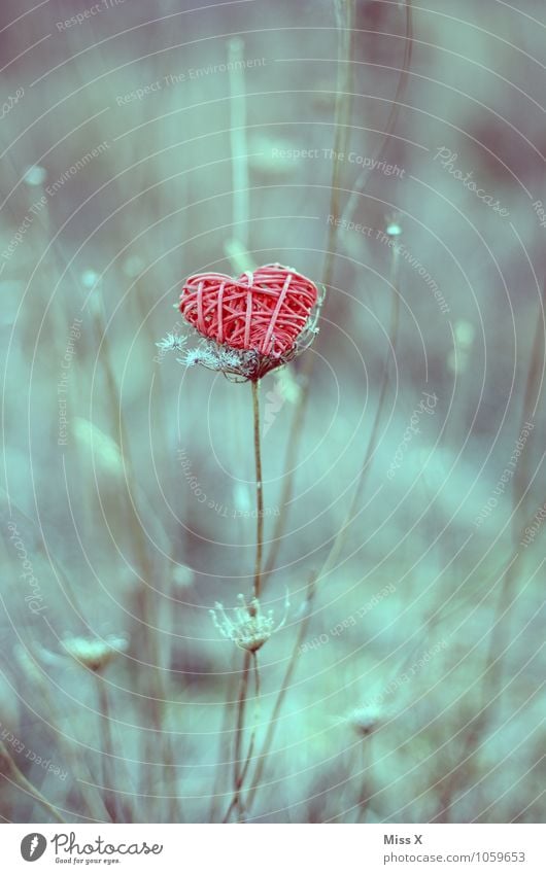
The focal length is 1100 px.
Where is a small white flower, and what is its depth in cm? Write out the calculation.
Position in the image: (247, 624)
Opposite edges: (214, 624), (285, 621)
Span in the image = √((285 − 214)² + (624 − 621)²) = 71 px
Real span ≈ 2.7 cm
Depth = focal length × real span ÷ span in the image = 1100 × 2.7 ÷ 71 = 41.8 cm
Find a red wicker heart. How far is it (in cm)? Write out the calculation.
Position in the image: (250, 308)
Opposite edges: (180, 306), (311, 309)
Span in the image = √((311 − 180)² + (309 − 306)²) = 131 px
Real span ≈ 4.3 cm
Depth = focal length × real span ÷ span in the image = 1100 × 4.3 ÷ 131 = 36.1 cm
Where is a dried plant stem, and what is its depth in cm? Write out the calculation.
Position in the image: (338, 538)
Opposite edges: (247, 806), (396, 250)
Span in the image = √((396 − 247)² + (806 − 250)²) = 576 px
Real span ≈ 22.4 cm
Depth = focal length × real span ÷ span in the image = 1100 × 22.4 ÷ 576 = 42.8 cm
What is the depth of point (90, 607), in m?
0.42
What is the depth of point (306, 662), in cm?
42.3
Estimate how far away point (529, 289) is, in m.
0.42
